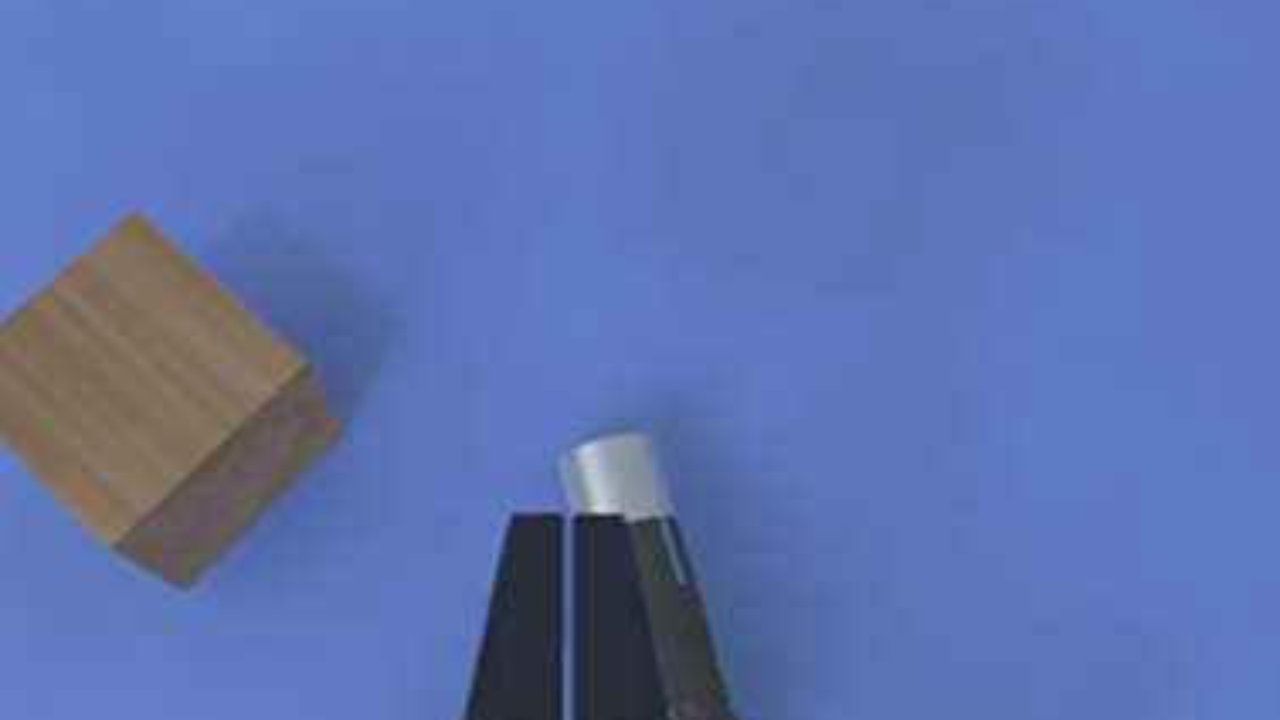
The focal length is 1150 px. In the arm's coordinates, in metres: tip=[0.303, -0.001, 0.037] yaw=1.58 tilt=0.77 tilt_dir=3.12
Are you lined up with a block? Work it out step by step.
Block: at (147, 402)
Where the gripper would land if lowered straight down: (557, 624)
Offset right in the picture ≈ -0.051 m
Offset up in the picture ≈ 0.021 m
Picture right, in the arm's axes = (cos(yaw), sin(yaw)) = (cos(1.58), sin(1.58)) = (-0.009, 1.000)
Picture up, in the arm's axes = (-sin(yaw), cos(yaw)) = (-1.000, -0.009)
Move = offset right × picture right + offset up × picture up = -0.051 × (-0.009, 1.000) + 0.021 × (-1.000, -0.009) = (-0.021, -0.051) m
New position = tip + move = (0.303, -0.001) + (-0.021, -0.051) = (0.282, -0.052) m
Length of the move = √((-0.021)² + (-0.051)²) = 0.055 m
Lined up (within 0.02 m)? 0.055 ≥ 0.02, so no
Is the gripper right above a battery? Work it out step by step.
Battery: at (670, 592)
Where the gripper would land if lowered straight down: (557, 624)
Offset right in the picture ≈ 0.015 m
Offset up in the picture ≈ 0.002 m
Picture right, in the arm's axes = (cos(yaw), sin(yaw)) = (cos(1.58), sin(1.58)) = (-0.009, 1.000)
Picture up, in the arm's axes = (-sin(yaw), cos(yaw)) = (-1.000, -0.009)
Move = offset right × picture right + offset up × picture up = 0.015 × (-0.009, 1.000) + 0.002 × (-1.000, -0.009) = (-0.002, 0.015) m
New position = tip + move = (0.303, -0.001) + (-0.002, 0.015) = (0.301, 0.014) m
Length of the move = √((-0.002)² + 0.015²) = 0.015 m
Lined up (within 0.02 m)? 0.015 < 0.02, so yes
